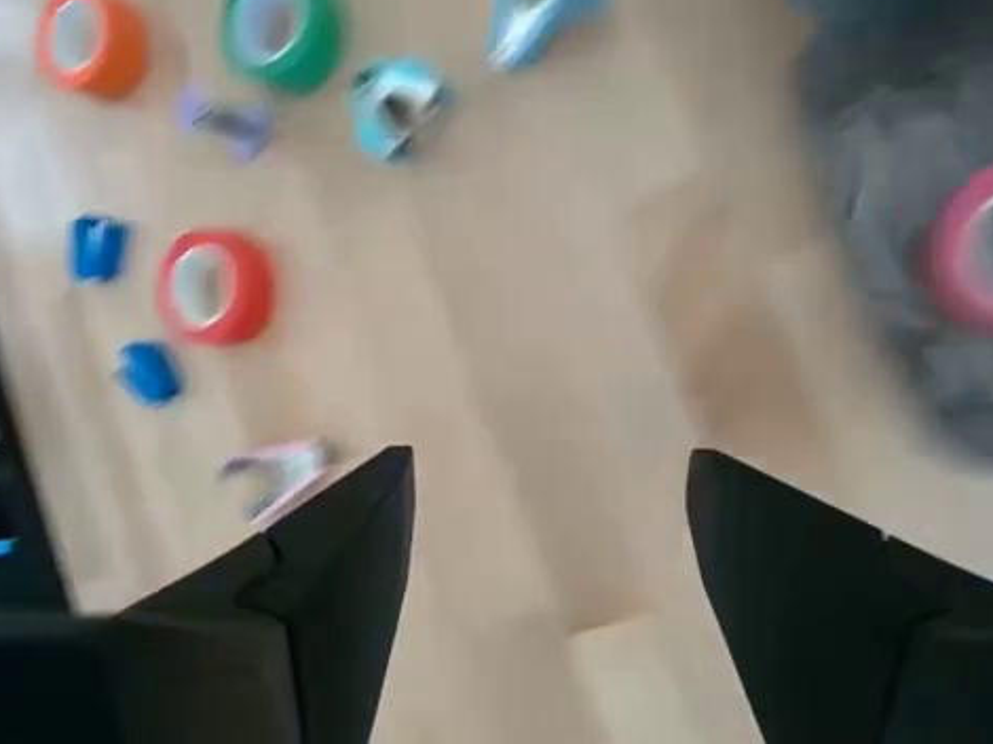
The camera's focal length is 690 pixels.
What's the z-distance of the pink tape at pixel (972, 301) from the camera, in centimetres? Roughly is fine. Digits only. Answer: 24
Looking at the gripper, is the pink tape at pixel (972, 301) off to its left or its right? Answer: right
